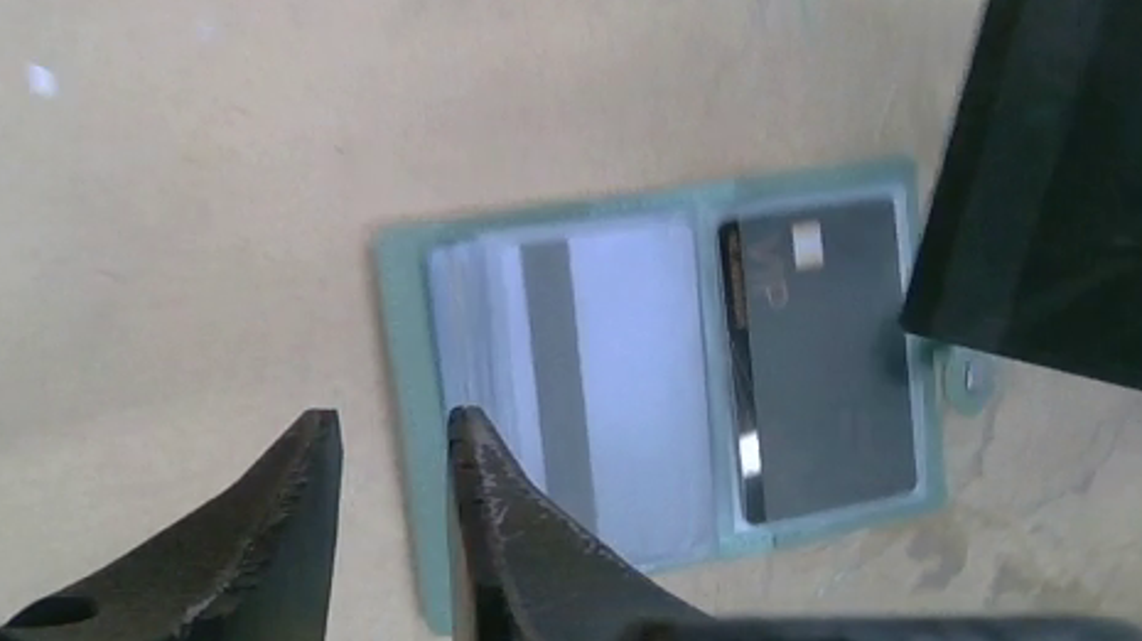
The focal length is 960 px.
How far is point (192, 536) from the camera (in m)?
0.092
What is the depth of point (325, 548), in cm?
13.3
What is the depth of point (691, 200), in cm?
25.8
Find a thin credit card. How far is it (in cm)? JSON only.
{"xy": [811, 276], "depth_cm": 26.3}
